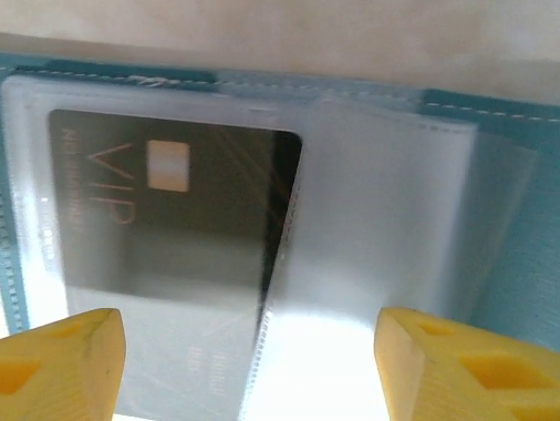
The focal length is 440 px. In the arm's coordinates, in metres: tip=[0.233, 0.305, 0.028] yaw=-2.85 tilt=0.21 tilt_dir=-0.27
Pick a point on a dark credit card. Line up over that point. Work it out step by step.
Dark credit card: pixel (170, 214)
Spot straight below the gripper: (258, 297)
Offset right in the image ≈ -0.020 m
Offset up in the image ≈ 0.022 m
Image right, in the arm's axes = (cos(yaw), sin(yaw)) = (cos(-2.85), sin(-2.85)) = (-0.958, -0.287)
Image up, in the arm's axes = (-sin(yaw), cos(yaw)) = (0.287, -0.958)
Move = offset right · image right + offset up · image up = -0.020 · (-0.958, -0.287) + 0.022 · (0.287, -0.958) = (0.025, -0.015) m
New position = tip + move = (0.233, 0.305) + (0.025, -0.015) = (0.258, 0.290) m
Length of the move = √(0.025² + (-0.015)²) = 0.029 m
Already lined up (within 0.02 m)? 0.029 ≥ 0.02, so no
